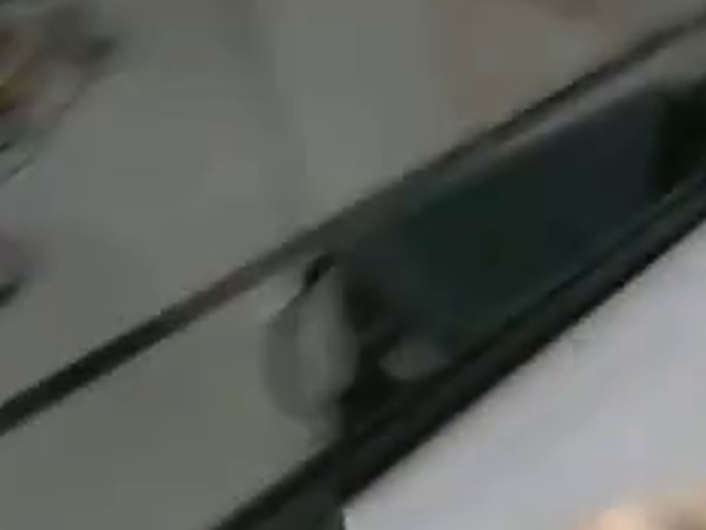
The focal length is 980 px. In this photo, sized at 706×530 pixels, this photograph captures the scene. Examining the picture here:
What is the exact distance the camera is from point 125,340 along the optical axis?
1.91 metres

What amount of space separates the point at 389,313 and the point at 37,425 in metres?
0.97

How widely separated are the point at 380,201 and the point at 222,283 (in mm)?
414

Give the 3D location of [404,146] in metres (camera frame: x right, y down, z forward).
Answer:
(0.131, -0.278, 2.413)

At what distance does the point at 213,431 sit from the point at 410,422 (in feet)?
4.25

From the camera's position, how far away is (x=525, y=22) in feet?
9.69

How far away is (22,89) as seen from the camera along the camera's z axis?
2831 mm

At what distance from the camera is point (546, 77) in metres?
2.65

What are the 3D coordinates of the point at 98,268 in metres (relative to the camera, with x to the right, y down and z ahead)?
(-0.508, 0.013, 2.120)

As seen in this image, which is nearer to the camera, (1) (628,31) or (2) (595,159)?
(2) (595,159)

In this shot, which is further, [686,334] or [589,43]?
[589,43]

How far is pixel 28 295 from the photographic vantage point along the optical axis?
2.06 metres

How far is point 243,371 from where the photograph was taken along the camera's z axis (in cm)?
180.7

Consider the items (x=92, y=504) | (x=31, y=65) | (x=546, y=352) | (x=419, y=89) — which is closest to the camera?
(x=546, y=352)

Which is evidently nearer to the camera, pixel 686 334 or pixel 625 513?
pixel 625 513

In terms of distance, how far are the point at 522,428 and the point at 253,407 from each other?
131.6 cm

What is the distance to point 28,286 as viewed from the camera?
2.09m

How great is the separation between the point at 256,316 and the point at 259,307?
3.1 centimetres

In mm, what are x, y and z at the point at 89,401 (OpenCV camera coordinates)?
(-452, 242, 1783)

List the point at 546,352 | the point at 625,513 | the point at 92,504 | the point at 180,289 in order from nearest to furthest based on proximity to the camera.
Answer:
the point at 625,513
the point at 546,352
the point at 92,504
the point at 180,289

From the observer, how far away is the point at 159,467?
1.63 meters

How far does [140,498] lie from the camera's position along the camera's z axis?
1577 millimetres

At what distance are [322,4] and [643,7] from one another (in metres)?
0.98
